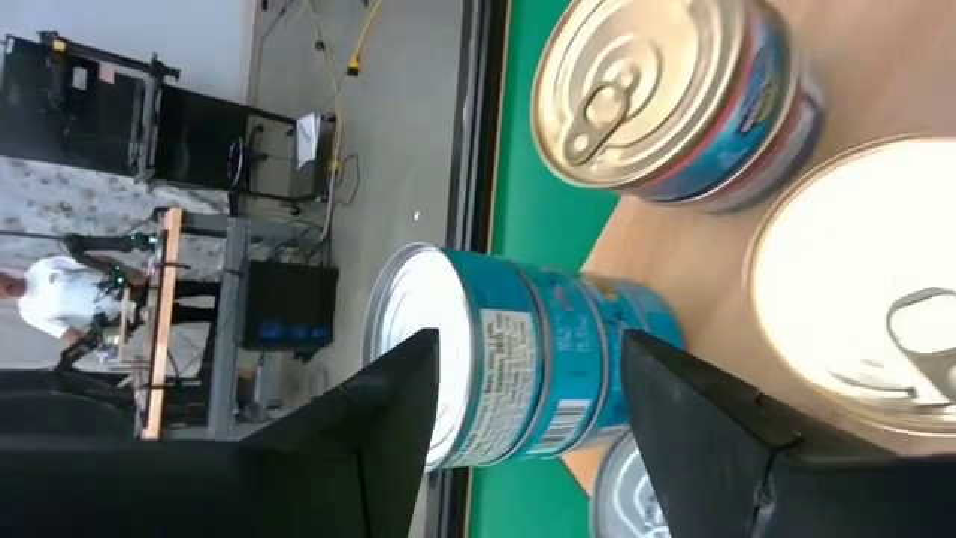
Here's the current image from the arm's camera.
Operator: Check the distance from my fingertips to the silver-lidded tin at pixel (625, 507).
[A] 0.056 m [B] 0.104 m
Robot: [B] 0.104 m
Operator: Looking down the gripper's axis, how far ahead of the tips is the silver lid at pixel (638, 59)?
[A] 0.173 m [B] 0.081 m
Robot: [B] 0.081 m
Operator: With a tolerance of 0.05 m, is the gripper pointed at the silver lid at pixel (638, 59)?
[A] No [B] Yes
Robot: [A] No
